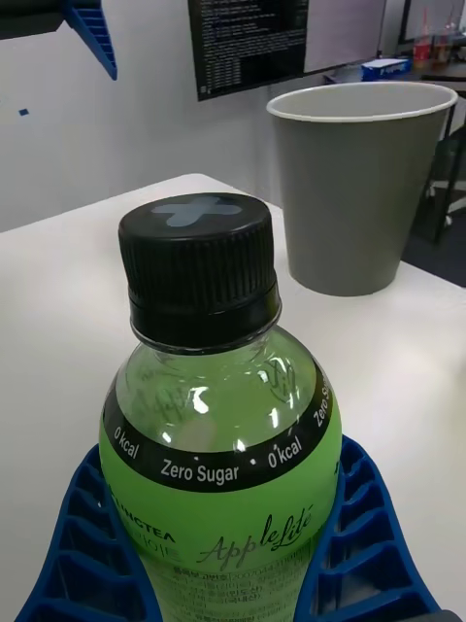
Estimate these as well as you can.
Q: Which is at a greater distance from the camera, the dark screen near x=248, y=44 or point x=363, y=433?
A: dark screen near x=248, y=44
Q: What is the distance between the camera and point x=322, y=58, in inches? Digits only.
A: 67.4
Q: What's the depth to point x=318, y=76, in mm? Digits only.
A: 2031
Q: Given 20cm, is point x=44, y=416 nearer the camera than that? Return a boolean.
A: False
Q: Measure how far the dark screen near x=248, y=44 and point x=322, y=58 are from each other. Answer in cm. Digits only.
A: 45.9
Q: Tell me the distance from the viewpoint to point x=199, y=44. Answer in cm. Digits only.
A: 132.3
